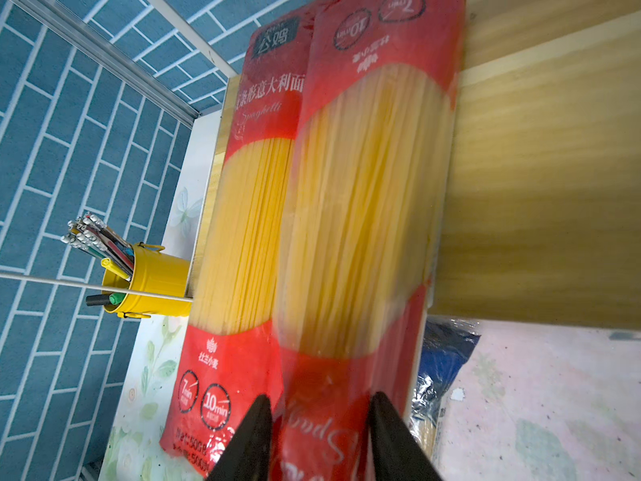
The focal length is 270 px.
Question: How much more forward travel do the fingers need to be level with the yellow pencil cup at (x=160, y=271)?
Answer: 27.7 cm along the approach axis.

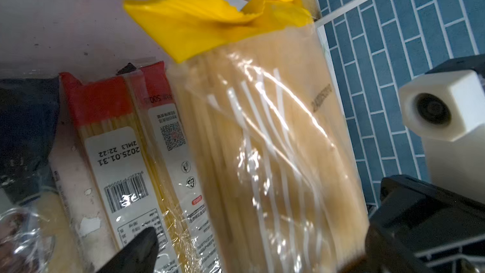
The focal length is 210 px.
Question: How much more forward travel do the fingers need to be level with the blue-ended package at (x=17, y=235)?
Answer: 1.7 cm along the approach axis.

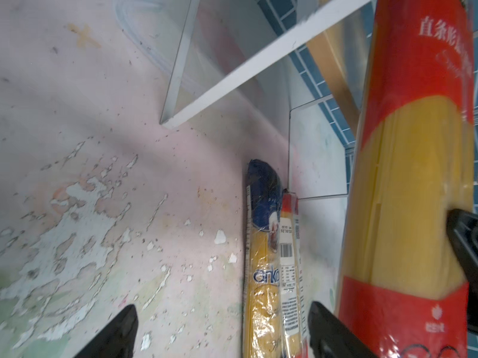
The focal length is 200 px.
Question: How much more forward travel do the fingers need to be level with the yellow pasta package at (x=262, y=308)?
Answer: 10.5 cm along the approach axis.

